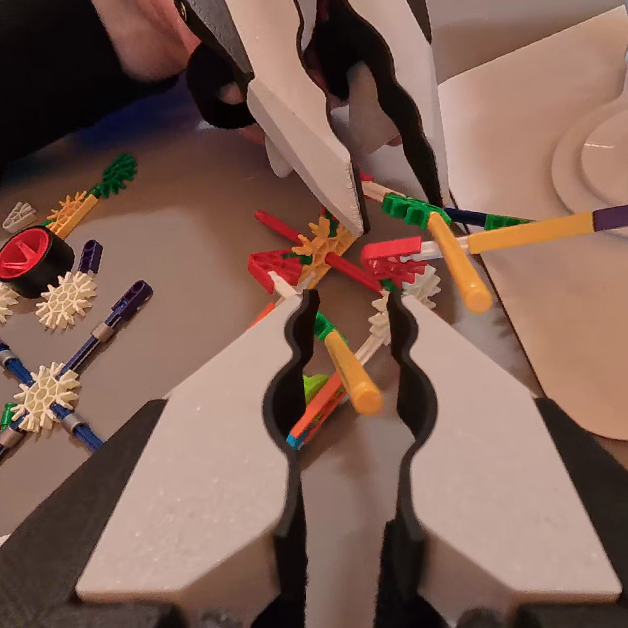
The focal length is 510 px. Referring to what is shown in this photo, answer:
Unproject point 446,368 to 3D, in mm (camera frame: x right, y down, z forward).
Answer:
(27, 12, 99)

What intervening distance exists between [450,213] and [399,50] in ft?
0.212

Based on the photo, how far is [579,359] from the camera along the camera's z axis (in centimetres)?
19.3

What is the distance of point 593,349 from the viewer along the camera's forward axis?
0.193m

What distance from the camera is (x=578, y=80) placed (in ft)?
0.878

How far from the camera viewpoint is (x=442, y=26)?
334 millimetres

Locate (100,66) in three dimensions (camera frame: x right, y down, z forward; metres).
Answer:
(-0.123, -0.144, 0.329)

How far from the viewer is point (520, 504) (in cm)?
7.0

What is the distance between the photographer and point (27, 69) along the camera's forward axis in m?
0.324

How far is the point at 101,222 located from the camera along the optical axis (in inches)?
13.97

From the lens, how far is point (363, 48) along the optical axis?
0.213m

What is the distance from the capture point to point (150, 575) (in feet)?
0.211

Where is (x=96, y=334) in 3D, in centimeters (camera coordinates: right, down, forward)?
(-11.4, 1.4, 28.8)
